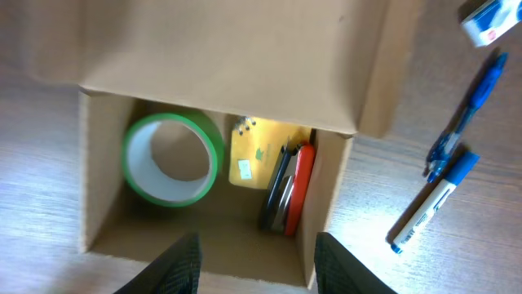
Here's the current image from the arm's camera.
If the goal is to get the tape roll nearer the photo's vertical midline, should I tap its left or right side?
left
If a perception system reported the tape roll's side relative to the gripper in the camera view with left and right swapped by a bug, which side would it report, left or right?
right
